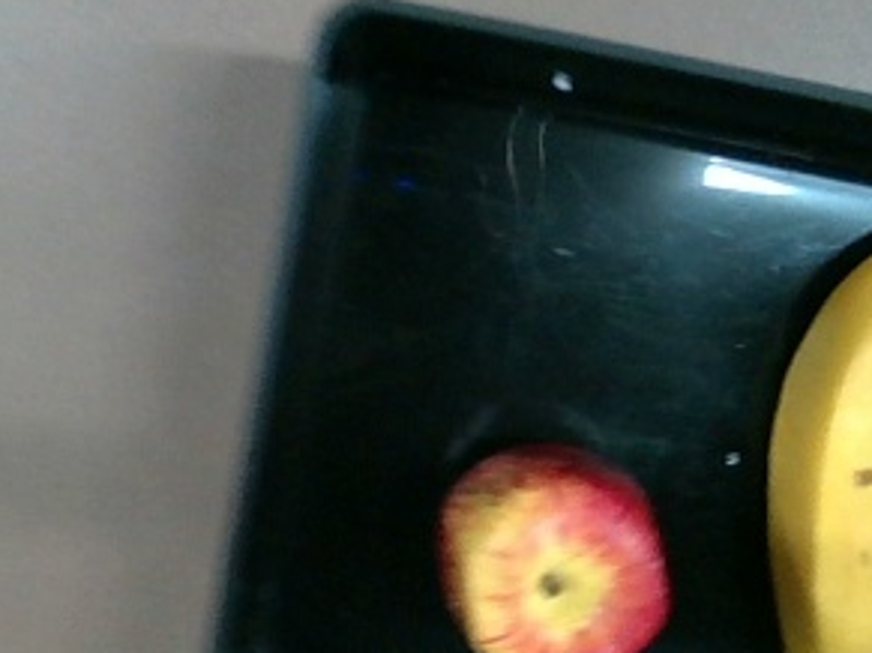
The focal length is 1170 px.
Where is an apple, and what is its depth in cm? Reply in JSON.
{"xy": [546, 534], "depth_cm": 34.5}
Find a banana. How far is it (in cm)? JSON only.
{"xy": [867, 363], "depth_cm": 35.8}
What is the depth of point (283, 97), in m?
0.39
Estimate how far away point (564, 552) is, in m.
0.35
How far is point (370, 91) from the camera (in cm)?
38.7
